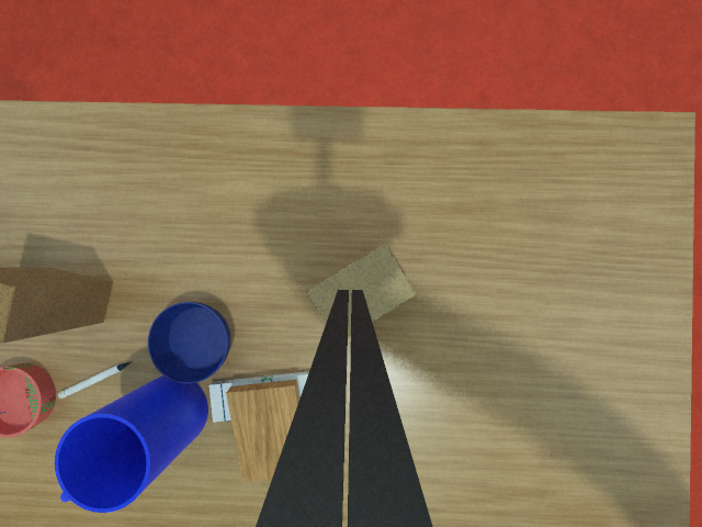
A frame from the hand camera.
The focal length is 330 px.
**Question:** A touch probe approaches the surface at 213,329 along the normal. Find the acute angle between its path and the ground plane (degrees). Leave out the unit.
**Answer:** 90

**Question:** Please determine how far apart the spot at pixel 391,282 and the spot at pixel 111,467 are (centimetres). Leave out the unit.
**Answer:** 30

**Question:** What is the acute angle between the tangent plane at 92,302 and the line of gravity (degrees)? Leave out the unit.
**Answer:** 0

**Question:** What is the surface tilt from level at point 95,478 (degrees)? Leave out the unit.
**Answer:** 90

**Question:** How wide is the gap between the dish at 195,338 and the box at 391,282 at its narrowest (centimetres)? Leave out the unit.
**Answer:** 9

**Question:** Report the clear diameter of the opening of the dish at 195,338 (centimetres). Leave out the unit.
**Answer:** 8

